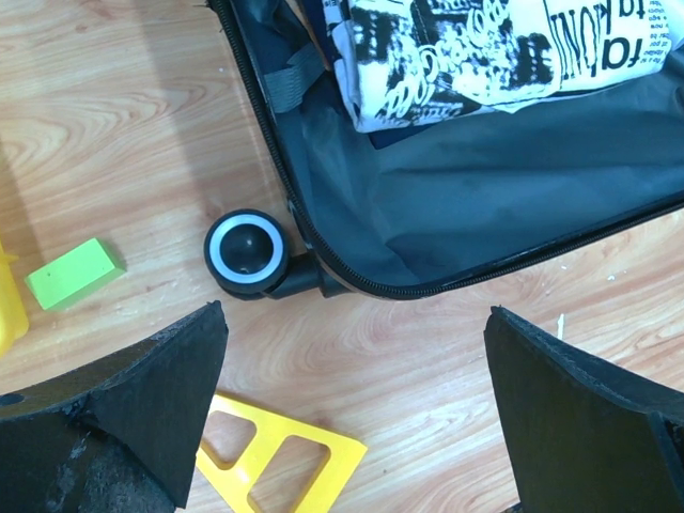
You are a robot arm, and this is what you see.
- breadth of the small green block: 3.0 cm.
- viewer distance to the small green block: 29.4 cm.
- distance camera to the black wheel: 29.6 cm.
